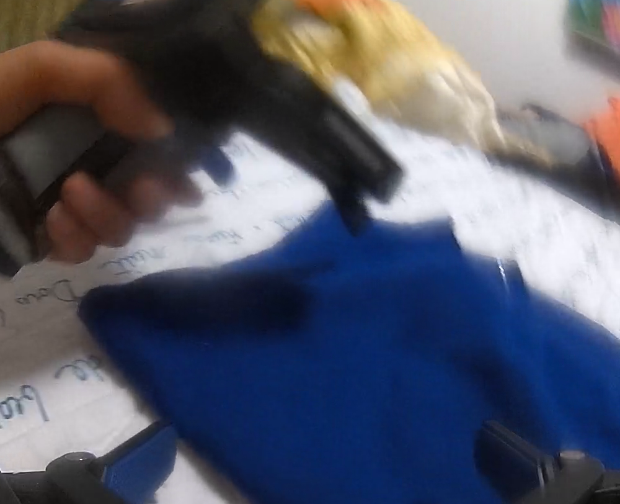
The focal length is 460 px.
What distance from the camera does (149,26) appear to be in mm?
150

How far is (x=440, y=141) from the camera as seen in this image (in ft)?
2.425

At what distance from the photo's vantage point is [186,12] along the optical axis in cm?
14.8

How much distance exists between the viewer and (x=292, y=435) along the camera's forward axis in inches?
6.78

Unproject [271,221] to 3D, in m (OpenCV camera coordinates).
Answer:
(-0.029, -0.024, 0.353)

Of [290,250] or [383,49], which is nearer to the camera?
[290,250]

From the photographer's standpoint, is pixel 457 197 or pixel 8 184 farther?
pixel 457 197

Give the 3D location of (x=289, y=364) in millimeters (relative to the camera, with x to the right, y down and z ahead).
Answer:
(-9, 51, 207)

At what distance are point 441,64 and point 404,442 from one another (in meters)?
0.804

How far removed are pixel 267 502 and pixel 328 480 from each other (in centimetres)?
2.5

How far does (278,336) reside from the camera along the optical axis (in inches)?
8.66

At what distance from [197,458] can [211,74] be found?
147 mm

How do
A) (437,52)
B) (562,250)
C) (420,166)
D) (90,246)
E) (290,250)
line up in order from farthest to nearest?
(437,52)
(420,166)
(562,250)
(290,250)
(90,246)

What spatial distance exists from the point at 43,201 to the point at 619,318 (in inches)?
16.53

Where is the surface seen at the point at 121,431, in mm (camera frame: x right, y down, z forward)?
(-76, 68, 163)

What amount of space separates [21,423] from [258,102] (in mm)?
163

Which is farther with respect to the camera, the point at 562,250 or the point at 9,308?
the point at 562,250

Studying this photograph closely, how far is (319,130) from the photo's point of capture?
0.645 feet

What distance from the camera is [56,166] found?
15.3 centimetres

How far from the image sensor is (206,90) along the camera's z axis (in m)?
0.175

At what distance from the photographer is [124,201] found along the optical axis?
0.178m

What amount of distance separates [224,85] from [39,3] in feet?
4.068

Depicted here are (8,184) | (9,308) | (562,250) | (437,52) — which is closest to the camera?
(8,184)
